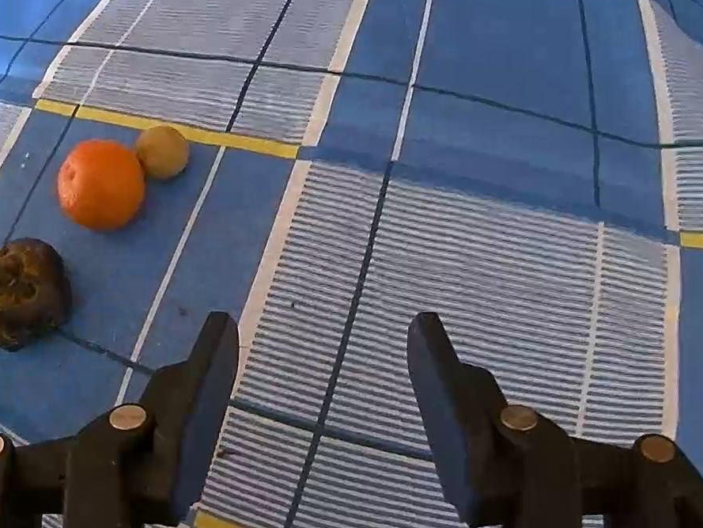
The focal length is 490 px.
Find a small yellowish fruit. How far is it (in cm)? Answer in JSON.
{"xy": [163, 153], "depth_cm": 20.2}
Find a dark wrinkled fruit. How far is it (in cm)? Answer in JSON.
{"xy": [22, 291], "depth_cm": 16.8}
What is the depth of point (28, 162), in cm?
22.6
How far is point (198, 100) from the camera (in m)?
0.233
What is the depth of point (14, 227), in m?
0.208
